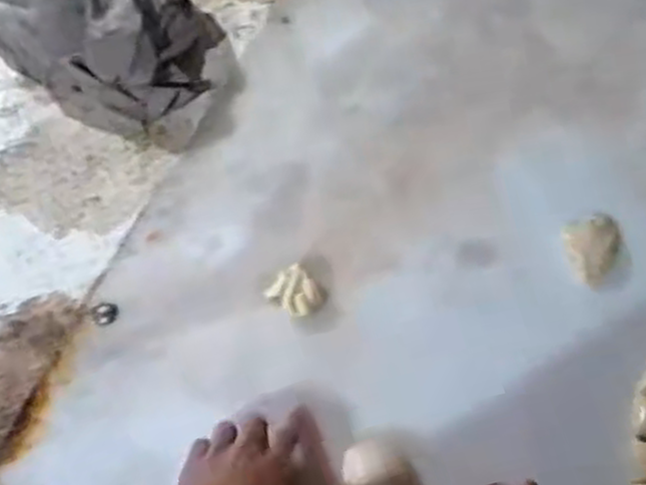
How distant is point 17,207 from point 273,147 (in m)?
0.255

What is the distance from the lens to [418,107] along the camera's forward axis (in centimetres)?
84.0

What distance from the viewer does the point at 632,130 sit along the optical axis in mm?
807

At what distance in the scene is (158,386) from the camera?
737 mm

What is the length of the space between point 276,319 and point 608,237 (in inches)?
13.23

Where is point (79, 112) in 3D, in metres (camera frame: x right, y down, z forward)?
(-0.249, -0.134, 0.859)

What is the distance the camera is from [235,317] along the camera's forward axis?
0.760 m

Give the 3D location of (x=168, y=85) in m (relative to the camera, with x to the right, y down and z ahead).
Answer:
(-0.157, -0.163, 0.850)

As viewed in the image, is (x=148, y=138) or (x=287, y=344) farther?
(x=148, y=138)

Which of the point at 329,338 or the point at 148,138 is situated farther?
the point at 148,138

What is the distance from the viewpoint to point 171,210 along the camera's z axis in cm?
80.8

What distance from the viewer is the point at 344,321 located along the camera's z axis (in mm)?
747

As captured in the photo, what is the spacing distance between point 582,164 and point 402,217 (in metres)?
0.209

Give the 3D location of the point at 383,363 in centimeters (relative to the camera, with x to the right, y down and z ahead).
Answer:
(5.9, 11.5, 73.5)

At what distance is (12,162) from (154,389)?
282 mm

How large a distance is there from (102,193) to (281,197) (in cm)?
17.8

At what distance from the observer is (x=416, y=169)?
0.807 m

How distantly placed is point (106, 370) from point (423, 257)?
0.307 metres

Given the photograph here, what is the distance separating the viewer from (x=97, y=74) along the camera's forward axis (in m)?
0.815

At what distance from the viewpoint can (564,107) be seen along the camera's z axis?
818 mm
